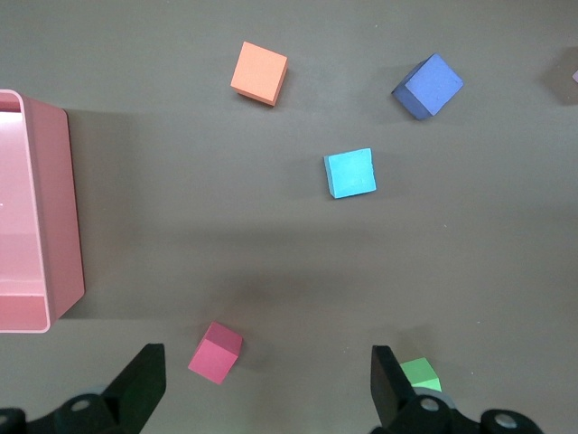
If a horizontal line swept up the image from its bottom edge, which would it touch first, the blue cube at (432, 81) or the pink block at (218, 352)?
The pink block
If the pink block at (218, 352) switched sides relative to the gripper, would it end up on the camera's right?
Yes
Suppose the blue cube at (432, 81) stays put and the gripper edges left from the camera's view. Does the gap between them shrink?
No
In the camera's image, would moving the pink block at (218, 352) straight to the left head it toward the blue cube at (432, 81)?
No
